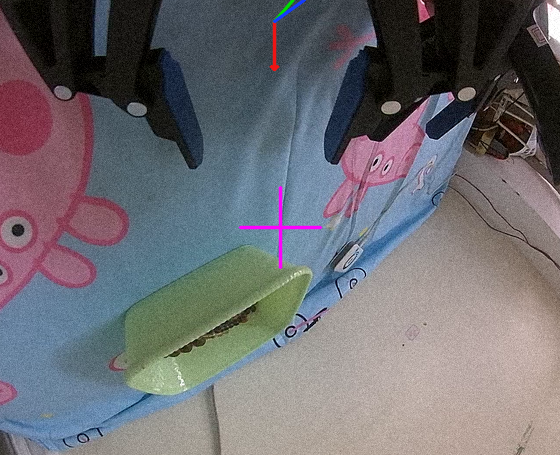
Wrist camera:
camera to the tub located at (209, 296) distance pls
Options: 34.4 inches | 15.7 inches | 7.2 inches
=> 7.2 inches
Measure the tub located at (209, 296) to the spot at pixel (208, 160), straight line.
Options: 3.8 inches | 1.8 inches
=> 3.8 inches
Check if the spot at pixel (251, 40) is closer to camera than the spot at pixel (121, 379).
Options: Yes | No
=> Yes
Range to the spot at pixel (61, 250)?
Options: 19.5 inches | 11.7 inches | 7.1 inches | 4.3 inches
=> 4.3 inches
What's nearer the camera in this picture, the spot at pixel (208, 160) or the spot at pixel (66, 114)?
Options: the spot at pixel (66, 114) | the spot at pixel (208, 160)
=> the spot at pixel (66, 114)
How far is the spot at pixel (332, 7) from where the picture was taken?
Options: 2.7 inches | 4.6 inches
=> 4.6 inches
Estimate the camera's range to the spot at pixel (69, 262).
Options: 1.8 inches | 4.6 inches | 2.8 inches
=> 4.6 inches
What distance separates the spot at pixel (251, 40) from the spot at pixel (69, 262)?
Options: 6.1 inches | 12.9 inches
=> 6.1 inches
